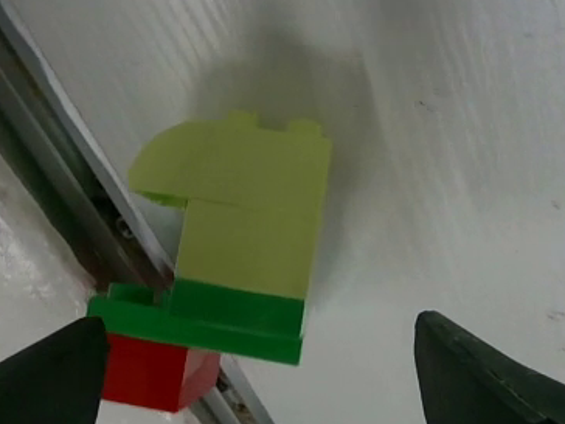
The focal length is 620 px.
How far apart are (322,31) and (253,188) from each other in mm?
44

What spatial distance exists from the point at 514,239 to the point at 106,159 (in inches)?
4.97

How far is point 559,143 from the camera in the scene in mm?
162

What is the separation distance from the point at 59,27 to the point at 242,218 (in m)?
0.075

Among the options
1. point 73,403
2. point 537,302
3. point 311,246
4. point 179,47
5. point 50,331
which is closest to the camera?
point 73,403

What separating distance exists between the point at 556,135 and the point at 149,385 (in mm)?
130

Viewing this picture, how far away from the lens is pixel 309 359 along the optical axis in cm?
22.7

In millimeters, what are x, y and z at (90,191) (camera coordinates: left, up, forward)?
(64, 7, 204)

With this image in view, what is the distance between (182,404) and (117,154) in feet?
0.256

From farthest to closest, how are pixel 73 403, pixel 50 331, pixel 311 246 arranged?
pixel 50 331 > pixel 311 246 > pixel 73 403

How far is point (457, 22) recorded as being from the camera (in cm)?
15.0

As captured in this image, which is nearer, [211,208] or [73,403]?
[73,403]

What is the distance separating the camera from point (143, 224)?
0.205 metres

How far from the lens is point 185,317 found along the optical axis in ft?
0.484

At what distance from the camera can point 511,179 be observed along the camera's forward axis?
0.171m

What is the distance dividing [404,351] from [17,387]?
0.148 meters

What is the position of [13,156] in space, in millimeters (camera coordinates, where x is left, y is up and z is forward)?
(86, 18, 196)

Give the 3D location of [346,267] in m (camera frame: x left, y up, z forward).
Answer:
(-0.021, -0.018, 0.199)

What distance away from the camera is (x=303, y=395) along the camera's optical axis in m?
0.240

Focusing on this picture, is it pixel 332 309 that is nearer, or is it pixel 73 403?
pixel 73 403

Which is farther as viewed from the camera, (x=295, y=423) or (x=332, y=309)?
(x=295, y=423)

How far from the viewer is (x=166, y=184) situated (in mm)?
150

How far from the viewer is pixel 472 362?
0.347 ft
